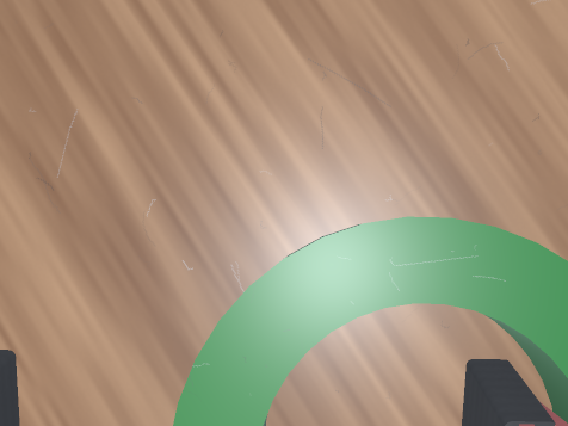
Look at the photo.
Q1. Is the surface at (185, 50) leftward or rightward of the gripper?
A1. That's left.

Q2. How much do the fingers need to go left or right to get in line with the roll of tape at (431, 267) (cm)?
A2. Just about 4.1 cm to the right.

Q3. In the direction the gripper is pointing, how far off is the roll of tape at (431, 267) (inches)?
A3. 0.9 in in the pointing direction.

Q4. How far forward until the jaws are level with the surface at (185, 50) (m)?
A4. Close to 0.062 m.

